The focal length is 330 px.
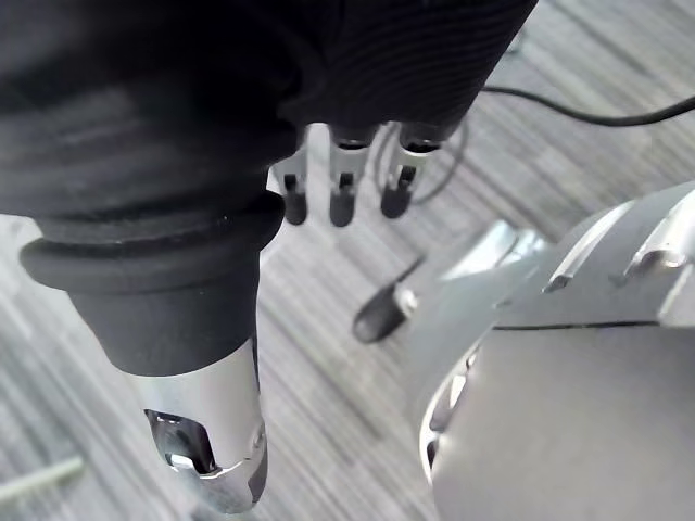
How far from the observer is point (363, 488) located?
0.570m

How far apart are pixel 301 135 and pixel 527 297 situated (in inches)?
6.32

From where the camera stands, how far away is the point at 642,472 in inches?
3.51

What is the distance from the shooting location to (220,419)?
2.85 inches

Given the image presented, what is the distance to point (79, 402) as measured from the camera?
0.689 meters

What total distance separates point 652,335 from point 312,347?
543 millimetres

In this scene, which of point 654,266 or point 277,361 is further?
point 277,361

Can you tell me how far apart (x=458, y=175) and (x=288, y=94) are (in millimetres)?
592

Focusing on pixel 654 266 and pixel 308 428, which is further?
pixel 308 428

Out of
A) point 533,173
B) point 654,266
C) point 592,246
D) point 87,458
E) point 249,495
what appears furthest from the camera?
point 87,458

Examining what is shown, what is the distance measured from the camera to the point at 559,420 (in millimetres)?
118

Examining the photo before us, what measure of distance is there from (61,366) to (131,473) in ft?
0.908

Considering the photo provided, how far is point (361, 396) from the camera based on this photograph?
58.6 cm

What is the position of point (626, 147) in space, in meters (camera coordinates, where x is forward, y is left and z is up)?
(0.542, -0.477, 0.207)

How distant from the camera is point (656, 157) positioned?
53.2cm

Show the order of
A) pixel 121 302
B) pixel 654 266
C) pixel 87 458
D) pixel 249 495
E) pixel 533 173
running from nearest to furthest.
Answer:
pixel 121 302 → pixel 249 495 → pixel 654 266 → pixel 533 173 → pixel 87 458

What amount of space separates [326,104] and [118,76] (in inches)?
1.95

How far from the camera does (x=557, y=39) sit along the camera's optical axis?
1.892 feet

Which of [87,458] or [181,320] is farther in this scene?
[87,458]

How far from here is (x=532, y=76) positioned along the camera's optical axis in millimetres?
580

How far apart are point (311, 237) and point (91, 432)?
0.609 metres

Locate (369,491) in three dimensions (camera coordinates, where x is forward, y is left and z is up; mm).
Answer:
(568, -54, -378)

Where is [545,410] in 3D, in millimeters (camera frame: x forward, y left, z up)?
(125, -79, -53)
